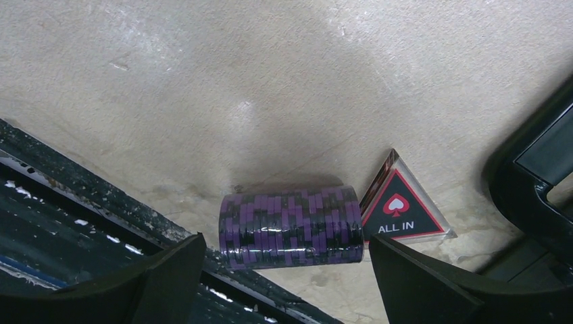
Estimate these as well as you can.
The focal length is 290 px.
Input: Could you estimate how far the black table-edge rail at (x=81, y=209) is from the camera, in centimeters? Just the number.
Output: 17.8
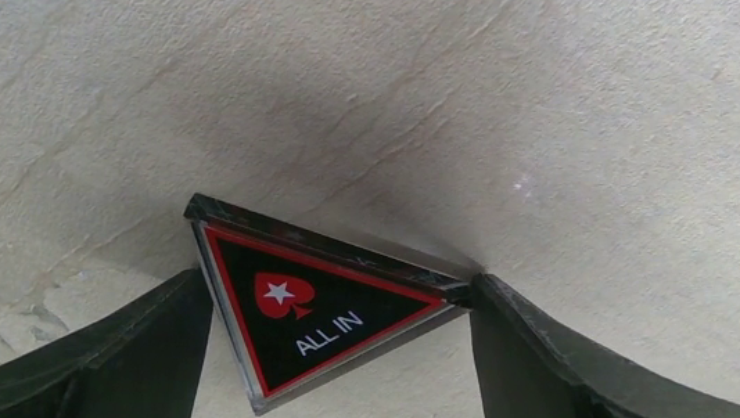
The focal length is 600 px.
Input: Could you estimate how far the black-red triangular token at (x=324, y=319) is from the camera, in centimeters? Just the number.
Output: 14.9
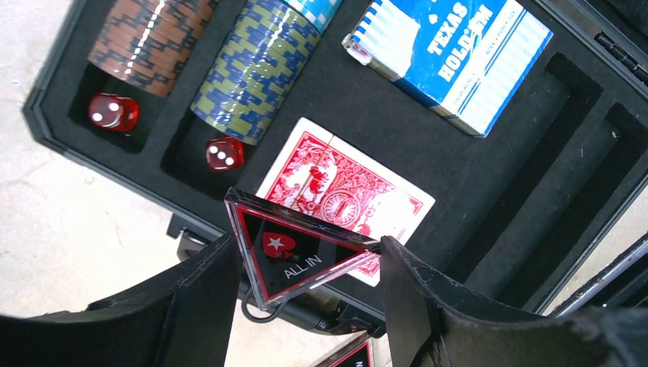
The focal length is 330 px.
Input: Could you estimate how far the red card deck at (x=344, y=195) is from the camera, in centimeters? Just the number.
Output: 18.5
